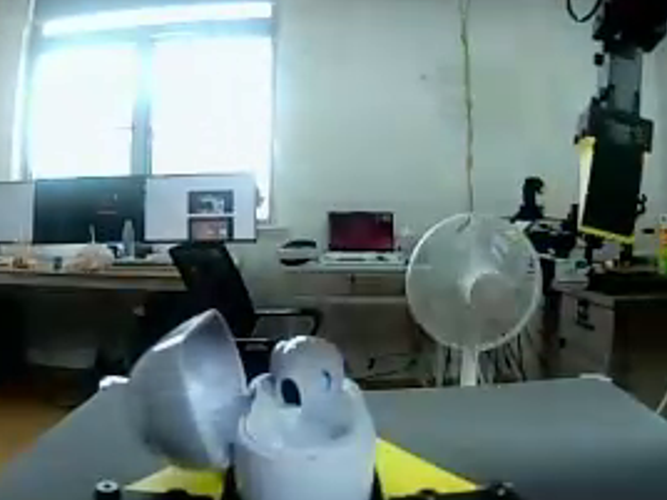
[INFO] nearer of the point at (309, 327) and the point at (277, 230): point at (309, 327)
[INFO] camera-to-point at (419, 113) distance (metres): 2.82
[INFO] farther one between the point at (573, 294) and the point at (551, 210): point at (551, 210)
